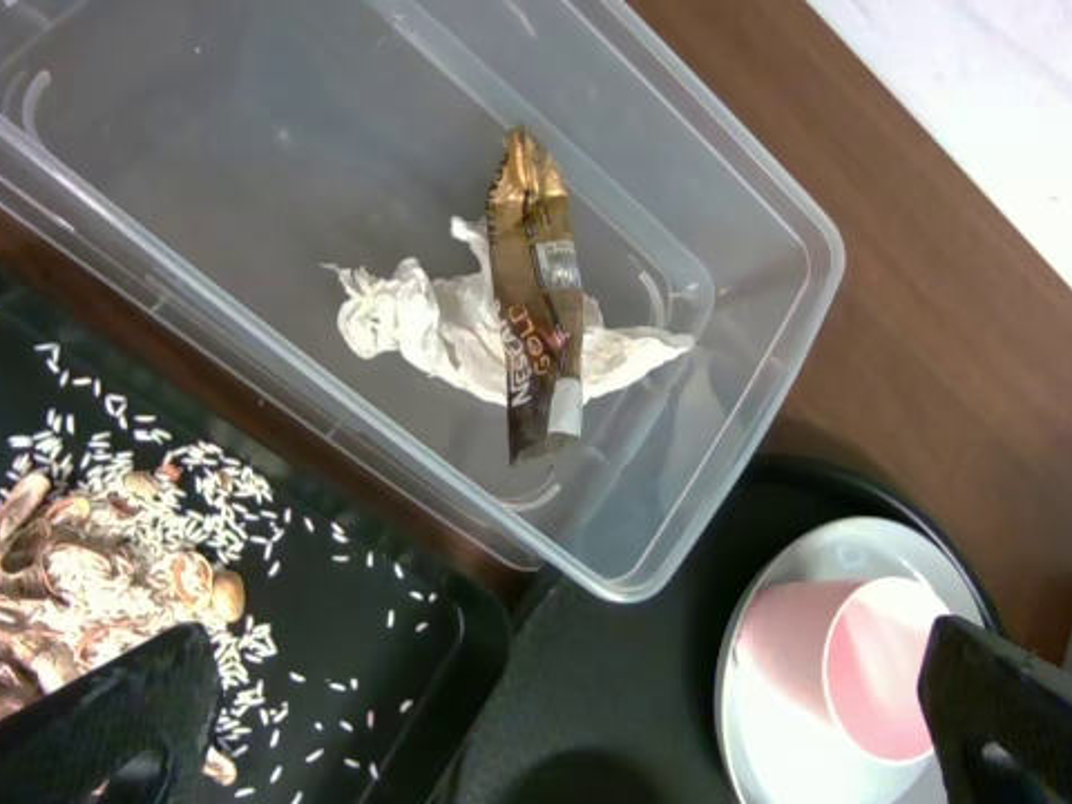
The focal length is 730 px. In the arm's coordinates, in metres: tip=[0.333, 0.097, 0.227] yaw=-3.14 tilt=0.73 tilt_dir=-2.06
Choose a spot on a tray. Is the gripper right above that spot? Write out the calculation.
Tray: pixel (423, 668)
Going straight down, the gripper lands at: (358, 568)
Error right in the image ≈ 0.030 m
Error up in the image ≈ -0.043 m
Image right, in the arm's axes = (cos(yaw), sin(yaw)) = (cos(-3.14), sin(-3.14)) = (-1.000, -0.002)
Image up, in the arm's axes = (-sin(yaw), cos(yaw)) = (0.002, -1.000)
Move = error right * image right + error up * image up = 0.030 * (-1.000, -0.002) + (-0.043) * (0.002, -1.000) = (-0.030, 0.043) m
New position = tip + move = (0.333, 0.097) + (-0.030, 0.043) = (0.303, 0.140) m
Length of the move = sqrt((-0.030)^2 + 0.043^2) = 0.052 m
Lined up (within 0.02 m)? 0.052 >= 0.02, so no
